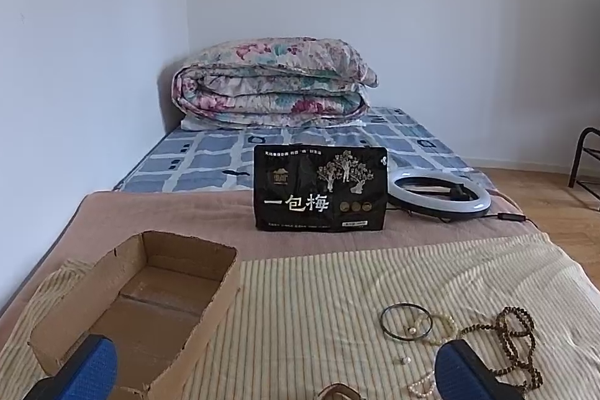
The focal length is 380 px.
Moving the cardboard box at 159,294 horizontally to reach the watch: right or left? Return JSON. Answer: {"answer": "right"}
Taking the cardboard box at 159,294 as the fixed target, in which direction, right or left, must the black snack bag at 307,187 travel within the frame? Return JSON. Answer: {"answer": "left"}
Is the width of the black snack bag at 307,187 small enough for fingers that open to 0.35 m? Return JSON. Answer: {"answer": true}
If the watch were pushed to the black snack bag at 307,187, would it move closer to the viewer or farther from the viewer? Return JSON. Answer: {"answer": "farther"}
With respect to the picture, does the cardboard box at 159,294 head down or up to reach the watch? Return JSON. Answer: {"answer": "down"}
